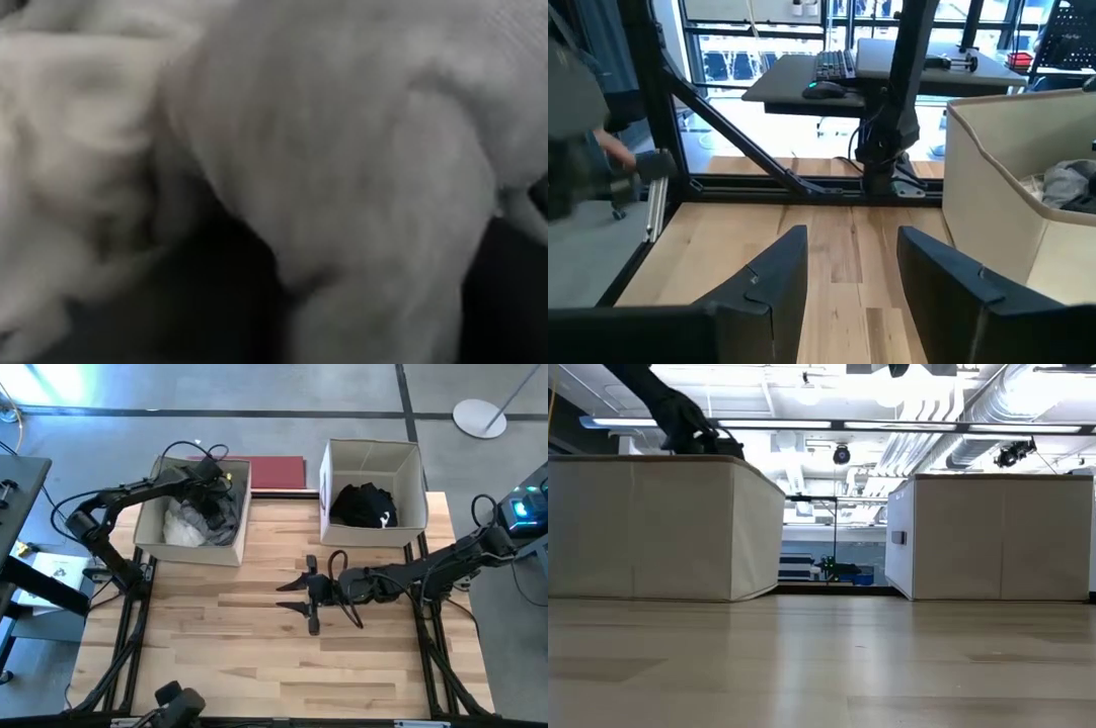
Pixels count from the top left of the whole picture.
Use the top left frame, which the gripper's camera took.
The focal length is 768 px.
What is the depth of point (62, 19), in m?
0.106
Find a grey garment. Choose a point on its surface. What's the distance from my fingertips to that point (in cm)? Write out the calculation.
Where the fingertips would meet: at (352, 217), depth ≈ 11.0 cm
Grey garment: at (468, 27), depth ≈ 7.8 cm
Ahead = object depth − fingertip depth = 7.8 − 11.0 = -3.2 cm
Right of the fingertips ≈ 0.9 cm
Down from the fingertips ≈ -2.5 cm
Total distance = √(ahead² + right² + down²) = √((-3.2)² + 0.9² + (-2.5)²) = 4.2 cm
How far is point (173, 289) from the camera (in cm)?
7.0
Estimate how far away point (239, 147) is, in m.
0.080
